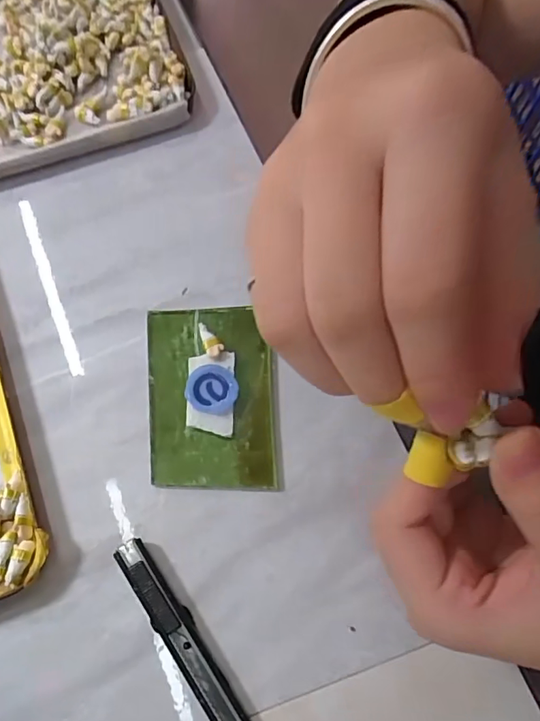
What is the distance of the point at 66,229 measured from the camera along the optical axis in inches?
12.04

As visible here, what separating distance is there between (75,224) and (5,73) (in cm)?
12.4

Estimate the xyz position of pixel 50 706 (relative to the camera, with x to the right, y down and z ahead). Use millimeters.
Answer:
(-100, 158, 185)

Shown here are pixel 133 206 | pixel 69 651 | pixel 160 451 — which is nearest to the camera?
pixel 69 651

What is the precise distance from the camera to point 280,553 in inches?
9.07

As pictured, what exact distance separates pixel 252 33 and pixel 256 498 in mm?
1637

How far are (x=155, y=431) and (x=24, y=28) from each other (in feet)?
0.958

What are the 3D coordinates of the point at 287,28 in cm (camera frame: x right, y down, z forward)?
(2.3, -87.8, 161.4)

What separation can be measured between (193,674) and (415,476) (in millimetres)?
135

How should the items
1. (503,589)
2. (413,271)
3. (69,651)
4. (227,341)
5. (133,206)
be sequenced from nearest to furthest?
(413,271), (503,589), (69,651), (227,341), (133,206)

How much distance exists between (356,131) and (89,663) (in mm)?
226

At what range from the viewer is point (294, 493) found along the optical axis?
246mm

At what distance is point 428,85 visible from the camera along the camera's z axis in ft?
0.414

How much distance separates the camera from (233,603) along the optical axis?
215mm

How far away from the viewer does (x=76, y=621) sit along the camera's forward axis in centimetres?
20.4

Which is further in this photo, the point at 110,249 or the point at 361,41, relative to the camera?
the point at 110,249

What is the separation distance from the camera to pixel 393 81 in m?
0.129

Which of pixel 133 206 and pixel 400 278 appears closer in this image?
pixel 400 278

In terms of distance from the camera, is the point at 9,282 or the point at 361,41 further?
the point at 9,282

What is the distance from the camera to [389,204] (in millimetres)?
125

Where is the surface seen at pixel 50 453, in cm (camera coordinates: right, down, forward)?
(-11.5, 5.0, 23.9)

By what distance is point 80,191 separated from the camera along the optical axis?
1.059 feet

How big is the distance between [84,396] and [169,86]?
0.213m
